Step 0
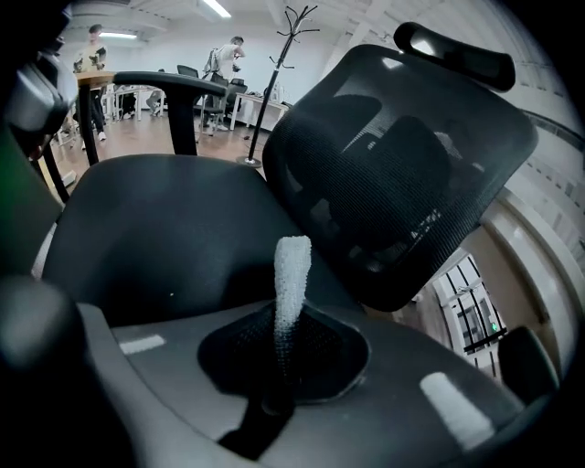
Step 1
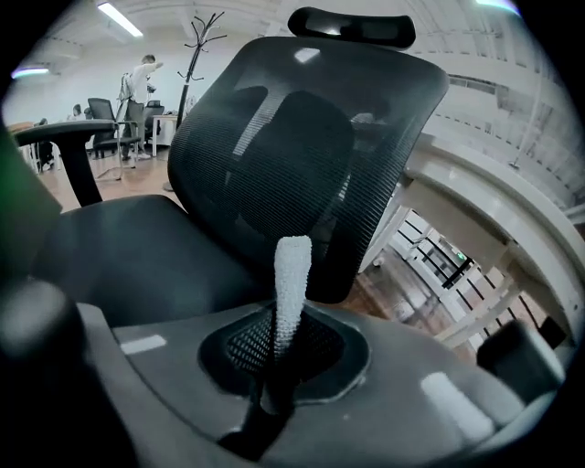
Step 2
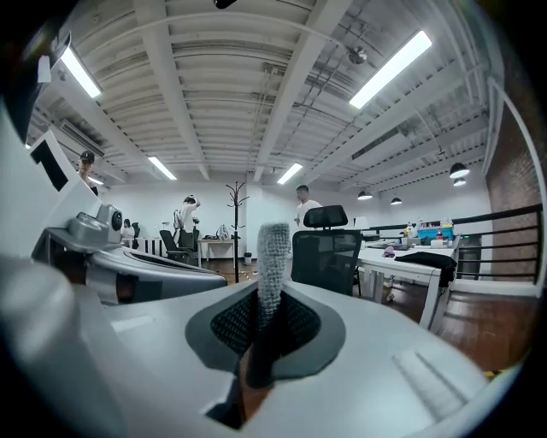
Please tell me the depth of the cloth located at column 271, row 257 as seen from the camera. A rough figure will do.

85mm

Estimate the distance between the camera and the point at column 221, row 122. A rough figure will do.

2043mm

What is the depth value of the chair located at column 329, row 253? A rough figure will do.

850mm

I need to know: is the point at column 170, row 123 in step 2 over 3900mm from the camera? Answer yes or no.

No

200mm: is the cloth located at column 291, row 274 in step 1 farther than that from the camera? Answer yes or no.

No

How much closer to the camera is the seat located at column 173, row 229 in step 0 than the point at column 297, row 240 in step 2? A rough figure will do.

887mm

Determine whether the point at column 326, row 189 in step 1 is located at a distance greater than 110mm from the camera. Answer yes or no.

Yes

